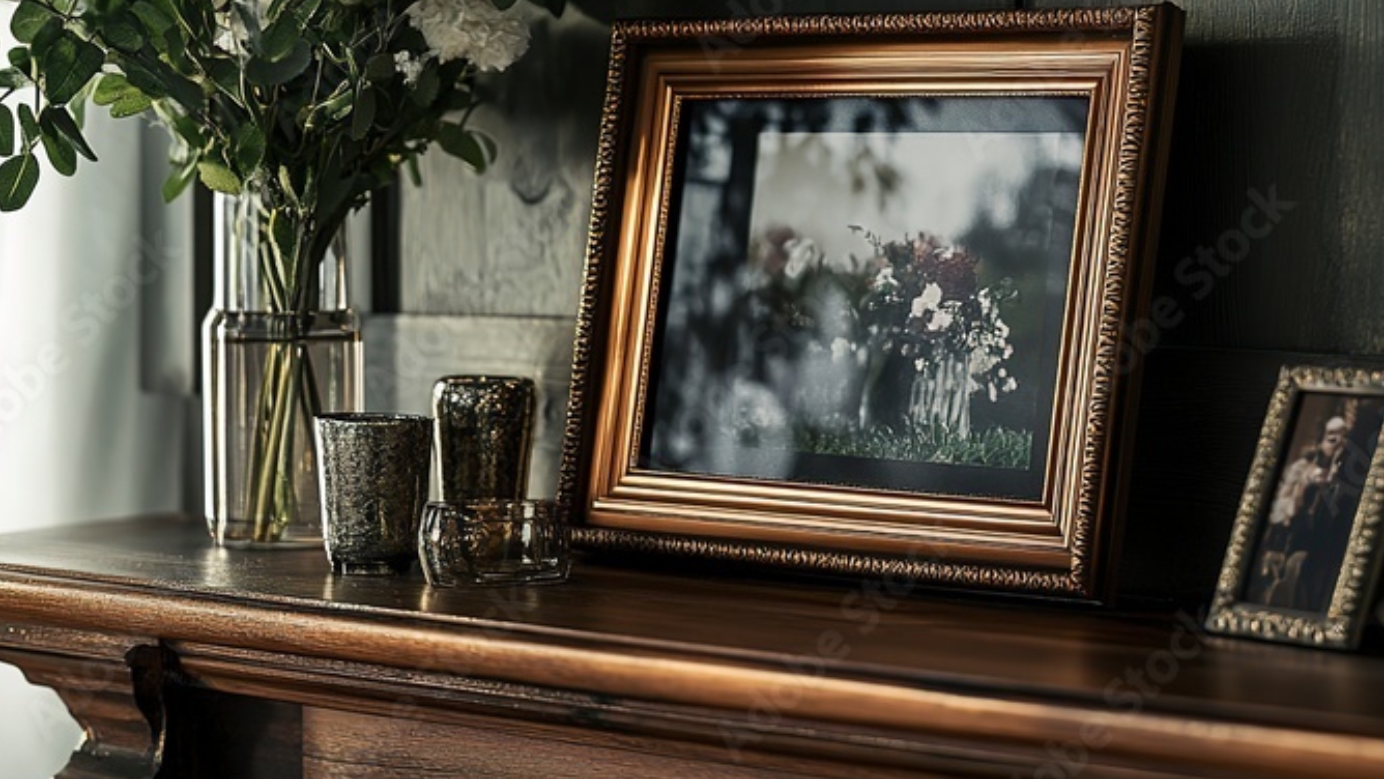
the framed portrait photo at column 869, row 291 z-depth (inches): 59
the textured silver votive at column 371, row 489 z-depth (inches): 60
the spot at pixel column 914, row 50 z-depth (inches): 59
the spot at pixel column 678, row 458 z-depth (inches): 61
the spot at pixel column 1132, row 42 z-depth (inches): 56
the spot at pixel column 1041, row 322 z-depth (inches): 57
